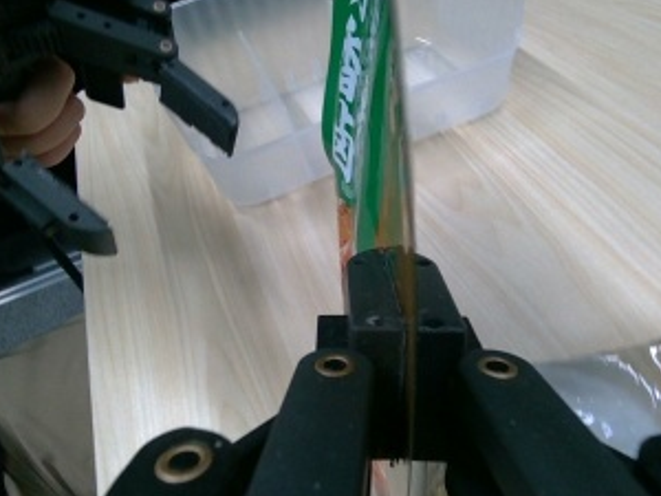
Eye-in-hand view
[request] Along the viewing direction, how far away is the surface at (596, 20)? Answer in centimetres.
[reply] 40.7 centimetres.
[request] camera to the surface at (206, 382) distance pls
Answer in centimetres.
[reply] 25.3 centimetres.
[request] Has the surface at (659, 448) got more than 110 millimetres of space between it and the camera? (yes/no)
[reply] No.
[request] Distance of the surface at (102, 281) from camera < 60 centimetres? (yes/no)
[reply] Yes.
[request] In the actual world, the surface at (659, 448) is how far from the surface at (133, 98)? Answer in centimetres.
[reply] 49.9 centimetres.
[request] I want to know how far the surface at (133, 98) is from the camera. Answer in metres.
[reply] 0.465 metres.
